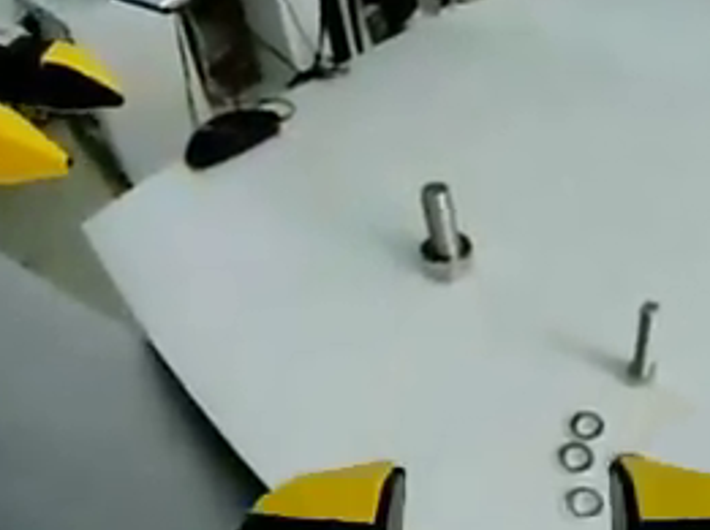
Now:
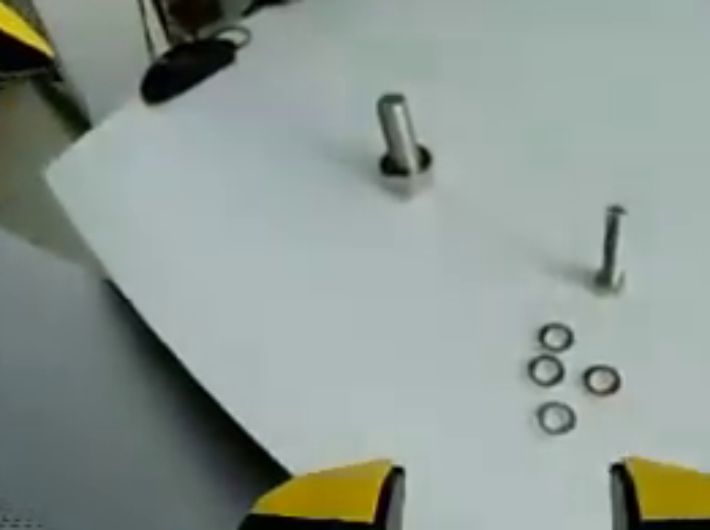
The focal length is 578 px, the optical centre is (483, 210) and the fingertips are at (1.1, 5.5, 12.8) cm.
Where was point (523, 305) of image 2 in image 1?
[556, 393]
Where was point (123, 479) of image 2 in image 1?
out of view
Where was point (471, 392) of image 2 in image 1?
[503, 475]
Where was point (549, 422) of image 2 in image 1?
[578, 506]
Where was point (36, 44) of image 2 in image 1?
[110, 85]
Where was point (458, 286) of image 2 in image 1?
[494, 373]
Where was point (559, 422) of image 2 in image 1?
[587, 506]
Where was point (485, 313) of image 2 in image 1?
[519, 401]
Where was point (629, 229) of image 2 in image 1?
[661, 322]
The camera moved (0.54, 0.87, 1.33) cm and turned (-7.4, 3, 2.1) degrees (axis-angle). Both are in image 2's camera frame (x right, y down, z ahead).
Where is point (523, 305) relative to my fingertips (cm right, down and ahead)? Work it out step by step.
Same point in image 1: (556, 393)
Lens distortion: small
Corrected for the turn = (556, 393) rotated by (7.4, -3, -2.1) degrees = (529, 311)
Shift in x = 529 - 523 = 6 px, too small to triangulate
Depth: about 30.1 cm
Right of the camera = (x - centre x) * depth / focal length = (523 - 483) * 30.1 / 578 = 2.1 cm
Down from the camera = (y - centre y) * depth / focal length = (305 - 210) * 30.1 / 578 = 4.9 cm
From the fingertips = (right, down, depth) - fingertips = (2.1, 4.9, 30.1) - (1.1, 5.5, 12.8) = (1.0, -0.6, 17.3) cm
Between the fingers? no
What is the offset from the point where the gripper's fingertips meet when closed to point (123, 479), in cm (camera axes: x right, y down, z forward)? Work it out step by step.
Same point in image 1: out of view, so can't triangulate
Depth: about 23.9 cm
Right of the camera: about -19.2 cm
Down from the camera: about 14.4 cm
From the fingertips = (right, down, depth) - fingertips = (-19.2, 14.4, 23.9) - (1.1, 5.5, 12.8) = (-20.3, 8.9, 11.1) cm
Between the fingers? no
